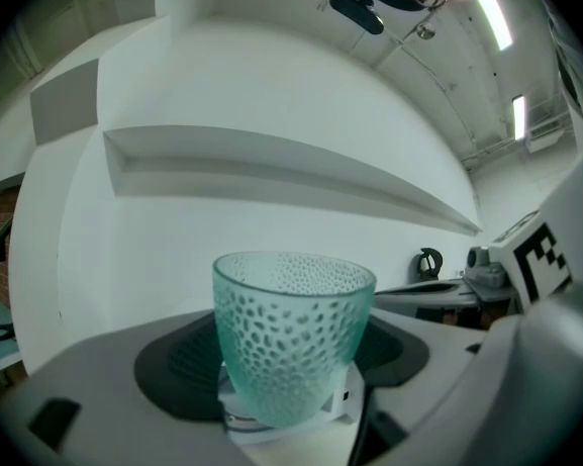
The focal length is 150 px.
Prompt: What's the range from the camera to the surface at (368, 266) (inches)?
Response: 25.3 in

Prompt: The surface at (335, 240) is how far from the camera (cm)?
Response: 59.6 cm

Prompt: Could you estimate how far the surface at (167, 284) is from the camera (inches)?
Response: 14.2 in

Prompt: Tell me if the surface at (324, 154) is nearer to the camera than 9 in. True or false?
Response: False

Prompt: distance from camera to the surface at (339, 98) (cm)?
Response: 56.9 cm

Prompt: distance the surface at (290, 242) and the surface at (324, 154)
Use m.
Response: 0.324 m

